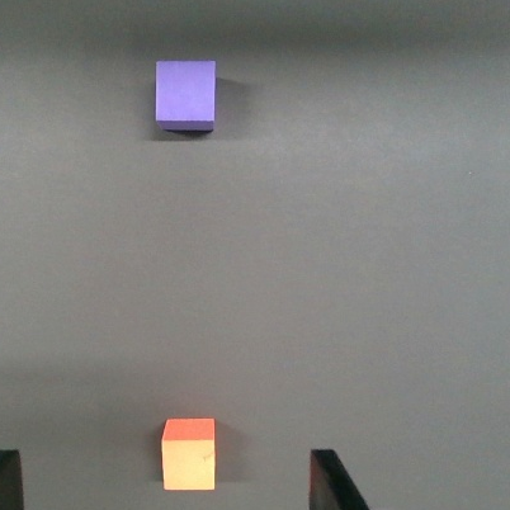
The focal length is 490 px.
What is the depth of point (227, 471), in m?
0.64
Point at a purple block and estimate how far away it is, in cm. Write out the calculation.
Position in the image: (187, 83)
Endpoints: (156, 95), (215, 95)
Apparent span = 215 - 156 = 59 px
True span ≈ 6.2 cm
Depth = focal length · true span / apparent span = 490 · 6.2 / 59 = 51.5 cm
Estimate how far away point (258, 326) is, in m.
0.60
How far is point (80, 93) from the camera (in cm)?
57.1
